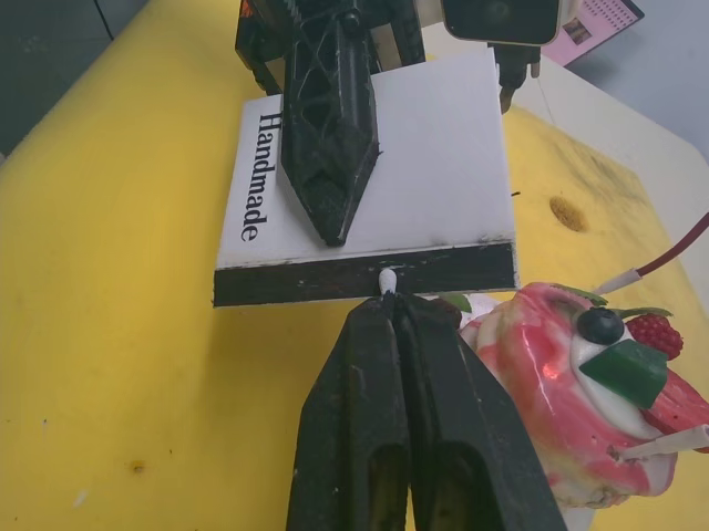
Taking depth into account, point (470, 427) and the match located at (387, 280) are 54 millimetres apart.
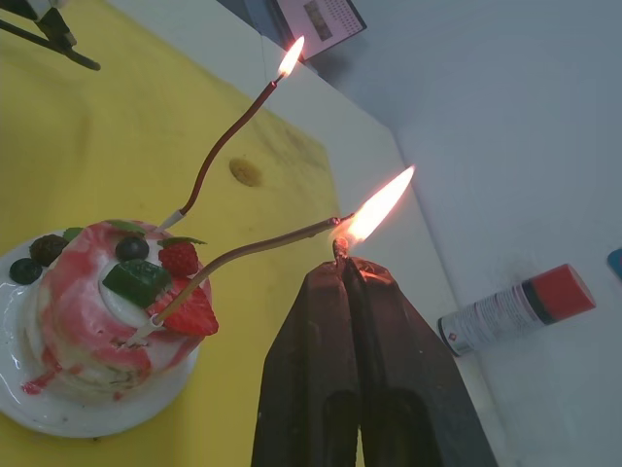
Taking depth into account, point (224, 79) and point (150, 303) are 404 millimetres apart.
